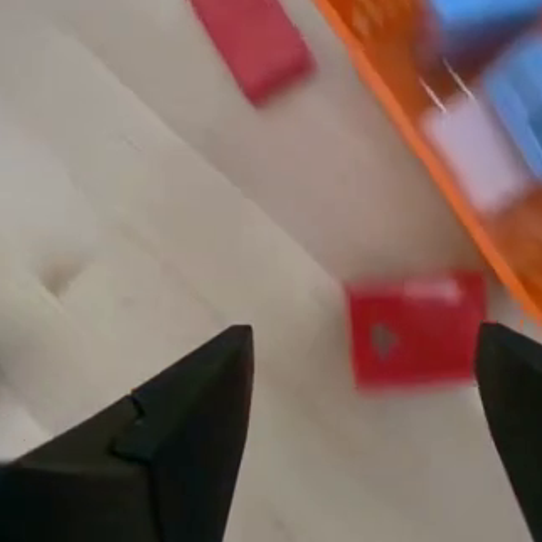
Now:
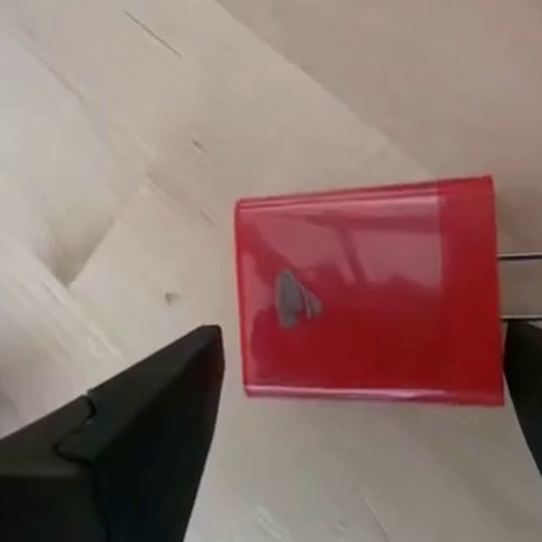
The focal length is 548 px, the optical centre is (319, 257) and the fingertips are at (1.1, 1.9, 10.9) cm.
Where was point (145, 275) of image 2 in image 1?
[115, 289]
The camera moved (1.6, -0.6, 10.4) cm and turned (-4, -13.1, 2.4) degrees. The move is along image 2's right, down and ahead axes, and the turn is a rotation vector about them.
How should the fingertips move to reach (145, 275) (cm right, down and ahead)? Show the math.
Match in image 1: (115, 289)
Lens distortion: small
Corrected for the turn = (115, 289) rotated by (4, 13.1, -2.4) degrees = (250, 255)
Disparity in x = 250 - 145 = 105 px
Pixels from centre = 250 - 319 = -69 px
Depth = (focal length × move right - pixels from centre × move ahead) / disparity = (548 × 1.6 - (-69) × 10.4) / 105 = (876.8 - (-717.6)) / 105 = 1594.4 / 105 = 15.2 cm
Right of the camera = (x - centre x) × depth / focal length = (145 - 319) × 15.2 / 548 = -4.8 cm
Down from the camera = (y - centre y) × depth / focal length = (275 - 257) × 15.2 / 548 = 0.5 cm
From the fingertips = (right, down, depth) - fingertips = (-4.8, 0.5, 15.2) - (1.1, 1.9, 10.9) = (-5.9, -1.4, 4.3) cm
If I closed now, would that point be between the fingertips? no
